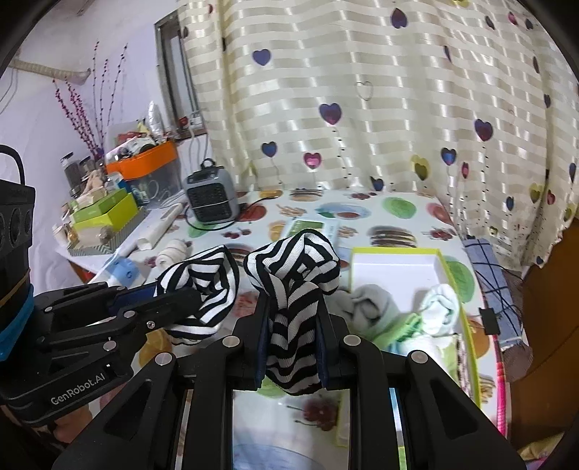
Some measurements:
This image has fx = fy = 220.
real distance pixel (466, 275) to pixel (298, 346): 14 inches
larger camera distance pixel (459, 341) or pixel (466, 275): pixel (466, 275)
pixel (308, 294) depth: 4 inches
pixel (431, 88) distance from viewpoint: 14 inches
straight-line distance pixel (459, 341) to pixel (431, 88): 21 inches
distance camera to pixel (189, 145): 28 inches
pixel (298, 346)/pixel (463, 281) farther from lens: pixel (463, 281)
